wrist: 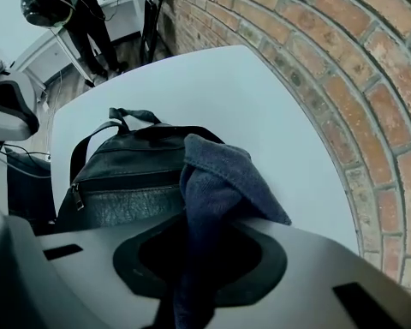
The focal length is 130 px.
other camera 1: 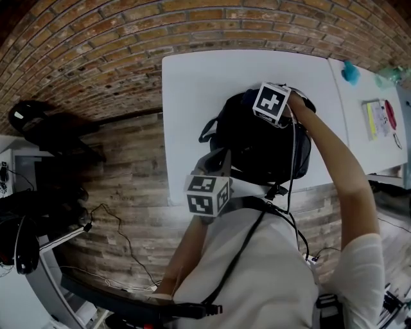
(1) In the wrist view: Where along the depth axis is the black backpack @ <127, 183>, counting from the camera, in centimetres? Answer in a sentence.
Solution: The black backpack @ <127, 183> is at a depth of 12.7 cm.
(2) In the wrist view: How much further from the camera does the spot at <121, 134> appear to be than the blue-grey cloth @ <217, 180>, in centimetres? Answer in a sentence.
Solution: Taking the blue-grey cloth @ <217, 180> as the reference, the spot at <121, 134> is farther away by 6.7 cm.
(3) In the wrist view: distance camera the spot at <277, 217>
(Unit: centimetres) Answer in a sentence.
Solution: Judging by eye, the spot at <277, 217> is 10.3 cm from the camera.
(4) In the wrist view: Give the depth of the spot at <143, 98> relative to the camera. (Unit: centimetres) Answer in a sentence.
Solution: From the lens, the spot at <143, 98> is about 23.0 cm away.
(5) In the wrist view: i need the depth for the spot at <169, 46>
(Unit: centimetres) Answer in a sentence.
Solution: The spot at <169, 46> sits 109.2 cm from the camera.
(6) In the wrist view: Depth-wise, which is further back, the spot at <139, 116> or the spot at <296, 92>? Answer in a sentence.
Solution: In terms of distance to the camera, between the spot at <139, 116> and the spot at <296, 92> the larger belongs to the spot at <296, 92>.
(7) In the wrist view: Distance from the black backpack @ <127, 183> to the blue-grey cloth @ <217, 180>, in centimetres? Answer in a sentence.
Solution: The actual distance between the blue-grey cloth @ <217, 180> and the black backpack @ <127, 183> is close to 9.8 cm.
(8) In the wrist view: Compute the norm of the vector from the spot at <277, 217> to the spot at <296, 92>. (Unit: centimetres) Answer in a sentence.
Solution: The spot at <296, 92> lies at a distance from the spot at <277, 217> of about 30.1 cm.
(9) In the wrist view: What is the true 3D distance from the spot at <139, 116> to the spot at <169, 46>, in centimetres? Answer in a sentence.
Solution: The distance from the spot at <139, 116> to the spot at <169, 46> is 156.8 cm.
